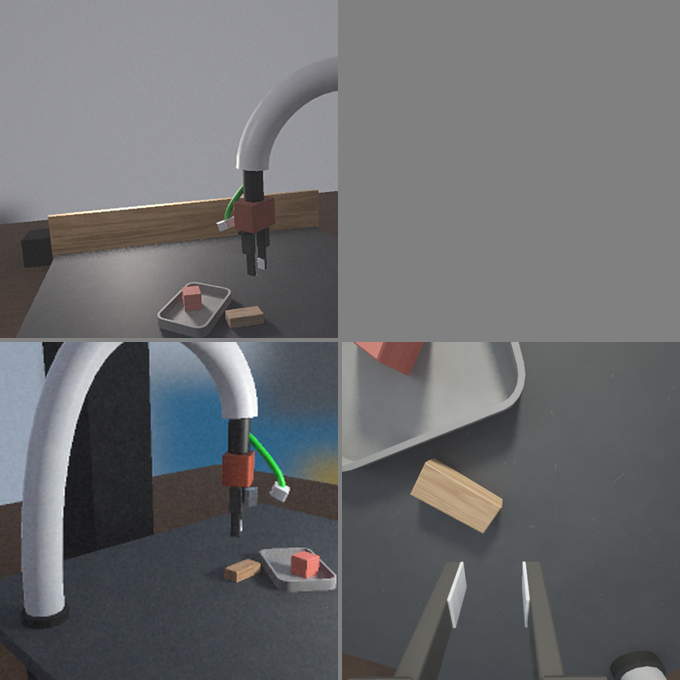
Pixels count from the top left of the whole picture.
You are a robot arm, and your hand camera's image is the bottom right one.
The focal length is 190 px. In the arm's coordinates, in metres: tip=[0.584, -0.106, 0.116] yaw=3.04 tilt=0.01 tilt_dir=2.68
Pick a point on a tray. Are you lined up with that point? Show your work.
Tray: at (423, 396)
Where the gripper would land: (499, 510)
Error right in the image ≈ -0.065 m
Error up in the image ≈ 0.102 m
Image right, in the arm's axes = (cos(yaw), sin(yaw)) = (cos(3.04), sin(3.04)) = (-0.995, 0.101)
Image up, in the arm's axes = (-sin(yaw), cos(yaw)) = (-0.101, -0.995)
Move = error right × image right + error up × image up = -0.065 × (-0.995, 0.101) + 0.102 × (-0.101, -0.995) = (0.054, -0.108) m
Target = tip + move = (0.584, -0.106) + (0.054, -0.108) = (0.638, -0.214) m
Distance to move = √(0.054² + (-0.108)²) = 0.121 m
Lined up (within 0.02 m)? 0.121 ≥ 0.02, so no
